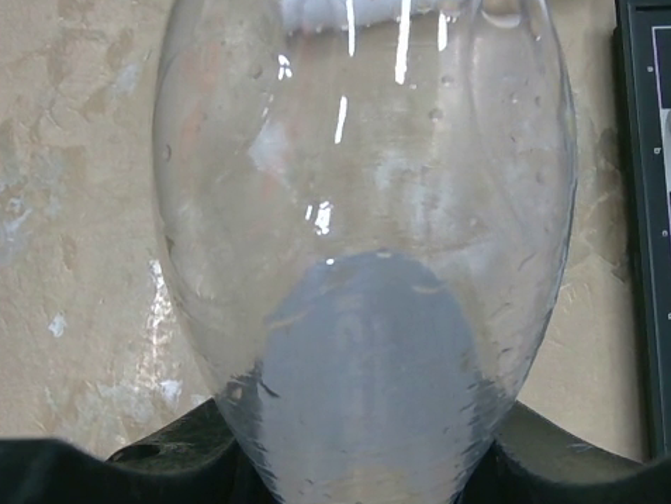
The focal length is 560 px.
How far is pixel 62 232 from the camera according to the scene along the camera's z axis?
241 millimetres

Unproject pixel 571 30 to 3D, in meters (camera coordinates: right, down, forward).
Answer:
(0.109, -0.102, 0.252)

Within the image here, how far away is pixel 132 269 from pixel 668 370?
233mm

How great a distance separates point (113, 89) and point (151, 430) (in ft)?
0.479

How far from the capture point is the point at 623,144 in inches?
9.56

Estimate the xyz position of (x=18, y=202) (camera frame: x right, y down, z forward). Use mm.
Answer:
(-133, -21, 241)

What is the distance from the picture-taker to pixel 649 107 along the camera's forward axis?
0.230 m

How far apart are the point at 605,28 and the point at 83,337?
0.270 metres

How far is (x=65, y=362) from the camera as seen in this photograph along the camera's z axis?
23.8cm

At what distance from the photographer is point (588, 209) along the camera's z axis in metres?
0.247

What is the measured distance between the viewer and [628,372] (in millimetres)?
243

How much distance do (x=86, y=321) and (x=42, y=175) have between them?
6.4 cm

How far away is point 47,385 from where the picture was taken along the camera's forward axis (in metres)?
0.237

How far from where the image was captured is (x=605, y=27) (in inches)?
9.94

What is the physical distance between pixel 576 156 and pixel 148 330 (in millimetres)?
204

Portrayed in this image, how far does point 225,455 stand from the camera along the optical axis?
2.85 inches

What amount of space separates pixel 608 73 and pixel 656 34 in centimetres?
2.5

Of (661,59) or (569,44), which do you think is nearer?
(661,59)

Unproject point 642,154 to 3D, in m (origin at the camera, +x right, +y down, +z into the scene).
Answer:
(0.131, -0.042, 0.229)
